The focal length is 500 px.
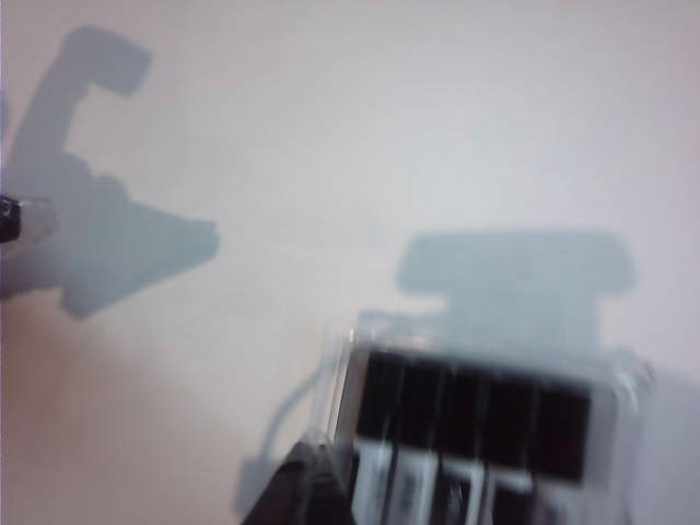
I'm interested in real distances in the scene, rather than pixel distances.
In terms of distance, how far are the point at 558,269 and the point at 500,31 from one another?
0.345 ft

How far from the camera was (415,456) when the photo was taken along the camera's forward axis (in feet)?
0.558

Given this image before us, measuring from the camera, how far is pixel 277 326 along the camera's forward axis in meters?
0.206

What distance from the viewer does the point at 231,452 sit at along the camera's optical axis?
19.9cm

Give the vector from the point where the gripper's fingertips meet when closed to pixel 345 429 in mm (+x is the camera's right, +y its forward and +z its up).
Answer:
(5, 91, -26)

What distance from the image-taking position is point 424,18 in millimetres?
221

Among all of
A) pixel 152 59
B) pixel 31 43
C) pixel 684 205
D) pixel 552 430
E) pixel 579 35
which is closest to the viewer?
pixel 552 430

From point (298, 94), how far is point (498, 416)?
6.26 inches

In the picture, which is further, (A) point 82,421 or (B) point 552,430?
(A) point 82,421

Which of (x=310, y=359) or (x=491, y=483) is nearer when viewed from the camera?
(x=491, y=483)

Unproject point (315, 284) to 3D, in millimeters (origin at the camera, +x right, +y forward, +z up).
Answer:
(-17, 206, -10)

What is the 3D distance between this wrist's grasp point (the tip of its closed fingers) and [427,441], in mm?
85

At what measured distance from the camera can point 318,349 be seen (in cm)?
20.0

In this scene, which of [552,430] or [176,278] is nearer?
[552,430]

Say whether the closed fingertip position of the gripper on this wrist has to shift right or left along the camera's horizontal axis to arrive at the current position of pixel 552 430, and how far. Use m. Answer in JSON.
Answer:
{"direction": "right", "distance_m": 0.073}

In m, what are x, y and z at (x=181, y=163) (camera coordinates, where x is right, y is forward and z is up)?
(-0.081, 0.232, 0.045)

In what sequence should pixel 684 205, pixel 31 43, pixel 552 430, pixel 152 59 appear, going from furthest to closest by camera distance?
1. pixel 31 43
2. pixel 152 59
3. pixel 684 205
4. pixel 552 430

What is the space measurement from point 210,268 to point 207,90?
87 mm

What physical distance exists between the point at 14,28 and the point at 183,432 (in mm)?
241

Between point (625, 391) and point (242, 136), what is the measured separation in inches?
7.21

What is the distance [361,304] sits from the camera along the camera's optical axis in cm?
20.0

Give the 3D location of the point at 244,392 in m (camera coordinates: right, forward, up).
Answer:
(-0.046, 0.203, -0.053)

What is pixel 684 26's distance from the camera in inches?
7.73

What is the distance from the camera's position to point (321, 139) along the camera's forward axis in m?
0.219

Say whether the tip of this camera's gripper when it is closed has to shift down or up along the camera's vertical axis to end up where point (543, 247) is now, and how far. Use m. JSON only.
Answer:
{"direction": "up", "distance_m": 0.042}

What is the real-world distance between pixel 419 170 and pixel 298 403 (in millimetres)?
107

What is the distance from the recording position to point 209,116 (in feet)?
0.767
